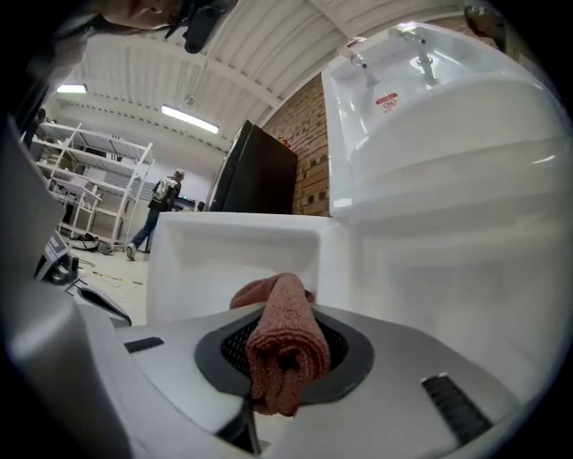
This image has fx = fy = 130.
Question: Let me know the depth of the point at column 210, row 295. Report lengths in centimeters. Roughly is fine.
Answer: 17 cm.

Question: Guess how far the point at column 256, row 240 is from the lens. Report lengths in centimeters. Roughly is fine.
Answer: 18 cm.

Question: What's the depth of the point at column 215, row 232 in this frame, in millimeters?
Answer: 177 mm.

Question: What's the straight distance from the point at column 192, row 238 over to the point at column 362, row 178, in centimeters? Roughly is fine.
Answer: 25 cm.

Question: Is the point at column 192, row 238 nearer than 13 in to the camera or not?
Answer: Yes.

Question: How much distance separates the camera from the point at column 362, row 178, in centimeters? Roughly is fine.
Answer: 11 cm.

